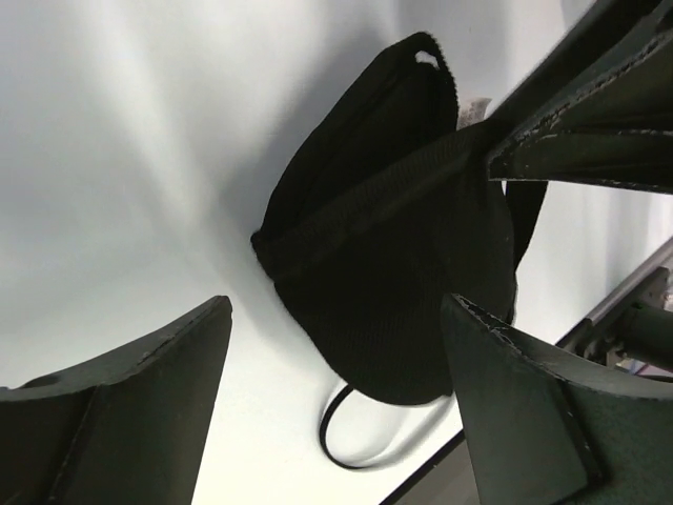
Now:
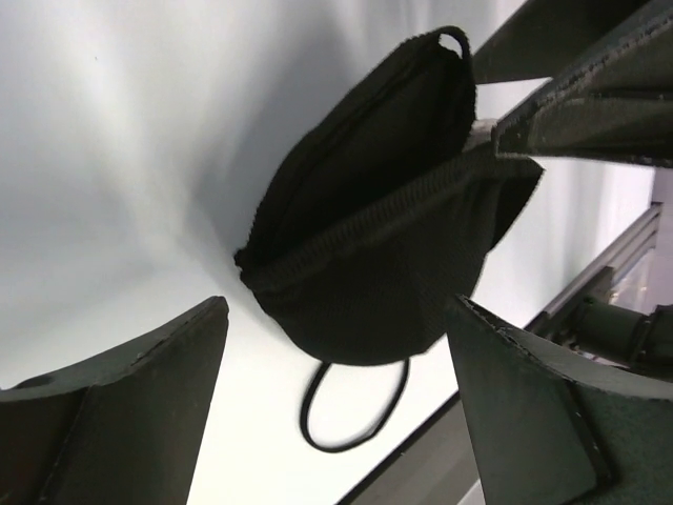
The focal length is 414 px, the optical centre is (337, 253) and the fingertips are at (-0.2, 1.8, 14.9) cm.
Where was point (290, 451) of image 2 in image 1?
[307, 464]
